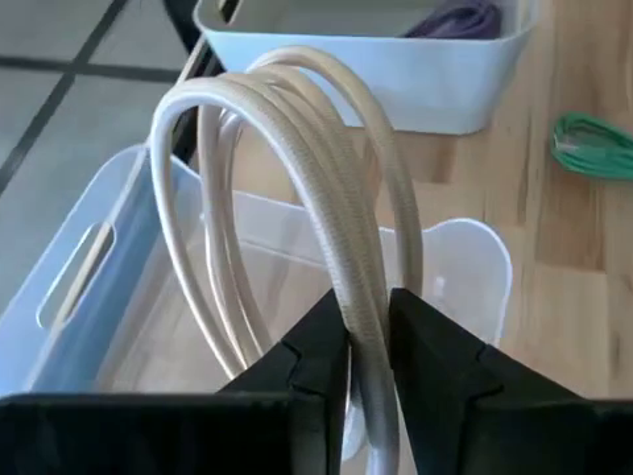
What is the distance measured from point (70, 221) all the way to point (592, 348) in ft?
0.891

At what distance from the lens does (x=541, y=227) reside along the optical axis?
246mm

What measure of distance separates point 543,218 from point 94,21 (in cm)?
228.0

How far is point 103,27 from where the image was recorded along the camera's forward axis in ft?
6.365

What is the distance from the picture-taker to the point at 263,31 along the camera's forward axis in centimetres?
32.3

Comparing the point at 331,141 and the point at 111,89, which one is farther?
the point at 111,89

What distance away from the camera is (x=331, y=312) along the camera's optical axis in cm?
8.8

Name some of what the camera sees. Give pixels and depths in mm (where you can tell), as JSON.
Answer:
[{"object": "purple cable", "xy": [456, 20]}, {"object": "beige coil", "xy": [363, 310], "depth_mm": 84}, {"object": "beige coiled cable", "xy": [303, 198]}, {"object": "clear plastic bin", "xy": [66, 304]}]

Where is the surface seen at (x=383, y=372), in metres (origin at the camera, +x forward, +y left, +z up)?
(0.087, -0.014, -0.028)

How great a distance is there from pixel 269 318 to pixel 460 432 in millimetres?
196

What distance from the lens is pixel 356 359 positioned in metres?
0.086

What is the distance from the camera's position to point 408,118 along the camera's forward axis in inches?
10.96

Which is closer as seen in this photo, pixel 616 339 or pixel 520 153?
pixel 616 339

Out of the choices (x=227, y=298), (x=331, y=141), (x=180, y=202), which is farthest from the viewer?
(x=180, y=202)

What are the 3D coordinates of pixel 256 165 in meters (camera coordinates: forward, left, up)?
(0.303, 0.042, 0.050)

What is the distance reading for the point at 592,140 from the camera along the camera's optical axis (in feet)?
0.824

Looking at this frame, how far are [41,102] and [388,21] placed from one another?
1.882 m

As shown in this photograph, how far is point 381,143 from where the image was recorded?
0.109 metres
